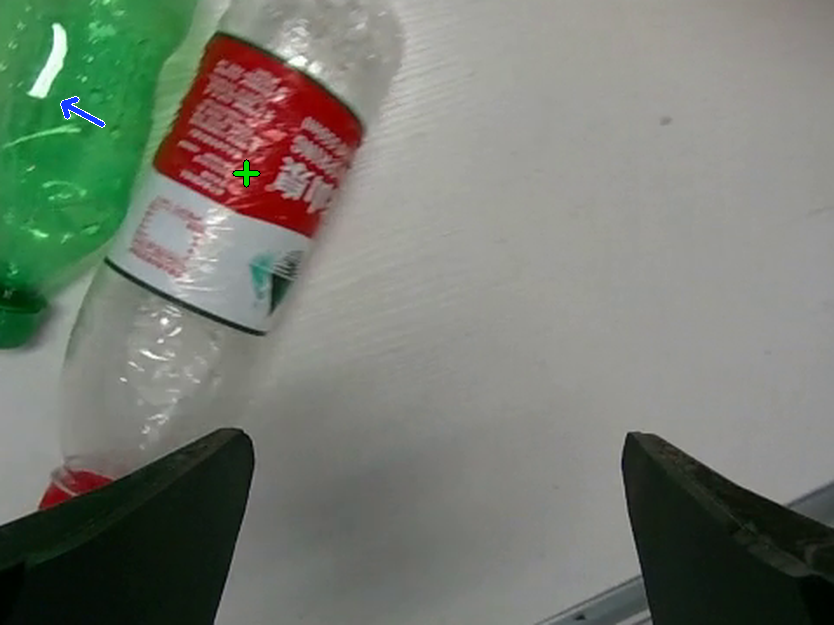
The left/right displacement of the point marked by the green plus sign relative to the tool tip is 2.6 inches to the left.
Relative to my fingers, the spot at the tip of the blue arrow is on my left.
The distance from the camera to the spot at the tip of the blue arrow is 8.8 inches.
